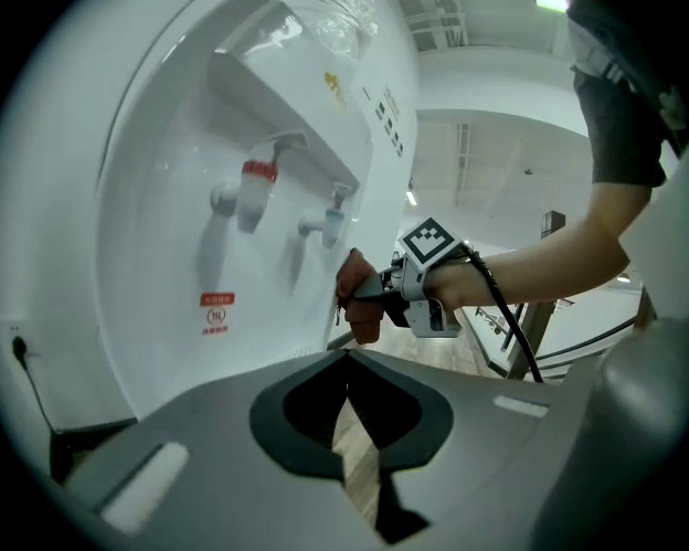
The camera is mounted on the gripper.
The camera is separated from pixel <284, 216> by 176 millimetres.
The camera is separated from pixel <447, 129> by 2136 millimetres.
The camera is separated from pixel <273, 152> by 118 millimetres.
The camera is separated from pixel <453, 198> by 4574 millimetres.
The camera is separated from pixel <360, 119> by 191 millimetres.
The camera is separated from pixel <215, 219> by 112 millimetres.
